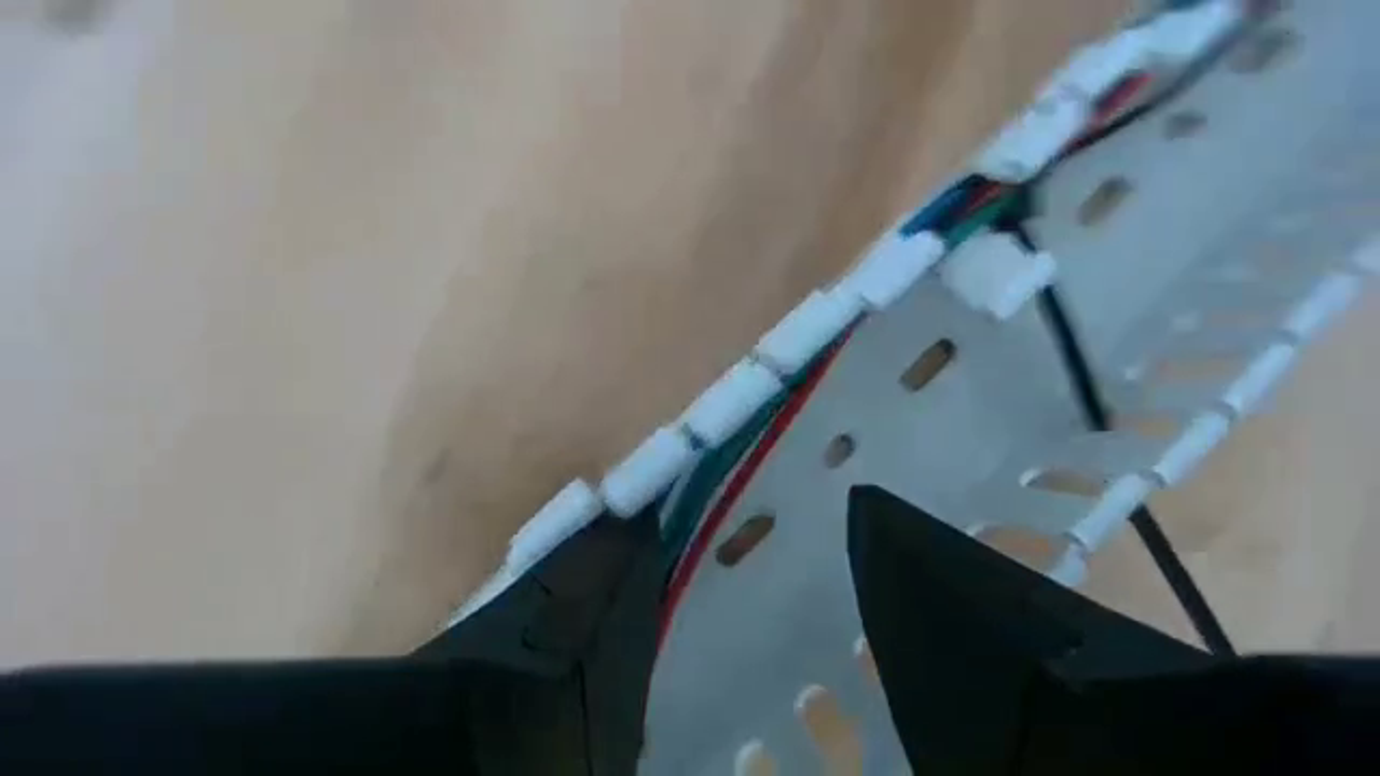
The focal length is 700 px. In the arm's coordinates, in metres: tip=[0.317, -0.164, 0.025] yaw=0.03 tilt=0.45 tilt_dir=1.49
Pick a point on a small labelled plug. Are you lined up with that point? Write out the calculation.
Small labelled plug: at (995, 272)
Going straight down, the gripper lands at: (738, 505)
Error right in the image ≈ 0.038 m
Error up in the image ≈ 0.039 m
Image right, in the arm's axes = (cos(yaw), sin(yaw)) = (cos(0.03), sin(0.03)) = (1.000, 0.030)
Image up, in the arm's axes = (-sin(yaw), cos(yaw)) = (-0.030, 1.000)
Move = error right · image right + error up · image up = 0.038 · (1.000, 0.030) + 0.039 · (-0.030, 1.000) = (0.037, 0.040) m
Goal = tip + move = (0.317, -0.164) + (0.037, 0.040) = (0.354, -0.124) m
Length of the move = √(0.037² + 0.040²) = 0.054 m
Lined up (within 0.02 m)? 0.054 ≥ 0.02, so no
